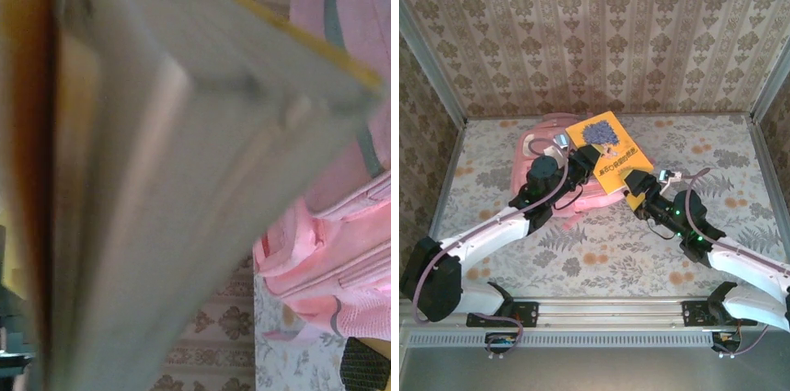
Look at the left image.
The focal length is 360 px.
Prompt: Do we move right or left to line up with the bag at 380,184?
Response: right

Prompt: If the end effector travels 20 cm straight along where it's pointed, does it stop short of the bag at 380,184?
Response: No

